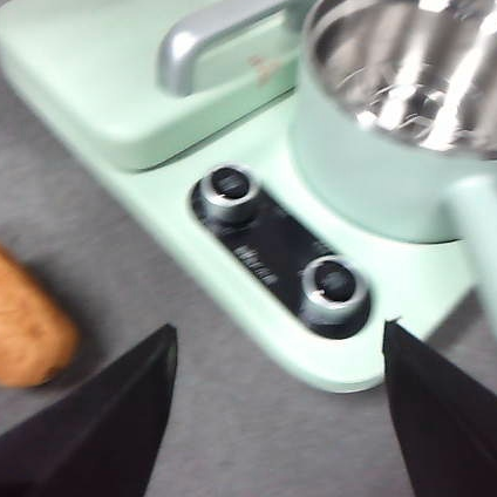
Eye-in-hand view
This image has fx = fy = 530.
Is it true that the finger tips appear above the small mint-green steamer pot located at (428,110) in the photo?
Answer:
No.
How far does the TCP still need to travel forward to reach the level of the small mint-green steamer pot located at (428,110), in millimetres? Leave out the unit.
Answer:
259
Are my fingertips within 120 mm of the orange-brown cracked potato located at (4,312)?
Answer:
No.
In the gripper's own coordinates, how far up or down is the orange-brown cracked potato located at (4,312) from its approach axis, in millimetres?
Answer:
80 down
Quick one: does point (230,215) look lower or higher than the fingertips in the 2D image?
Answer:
Higher.
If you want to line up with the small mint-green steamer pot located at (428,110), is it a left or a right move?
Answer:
right
